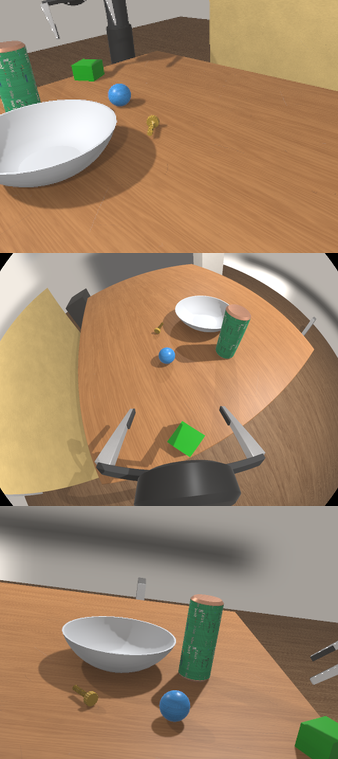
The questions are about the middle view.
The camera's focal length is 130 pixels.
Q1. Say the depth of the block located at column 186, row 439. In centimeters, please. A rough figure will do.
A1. Estimated at 20 cm.

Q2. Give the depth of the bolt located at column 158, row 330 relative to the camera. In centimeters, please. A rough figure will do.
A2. Looks like 34 cm.

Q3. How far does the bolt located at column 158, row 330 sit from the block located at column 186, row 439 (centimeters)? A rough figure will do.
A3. They're about 29 cm apart.

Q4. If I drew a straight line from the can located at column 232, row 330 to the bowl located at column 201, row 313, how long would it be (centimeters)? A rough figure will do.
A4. Roughly 22 cm.

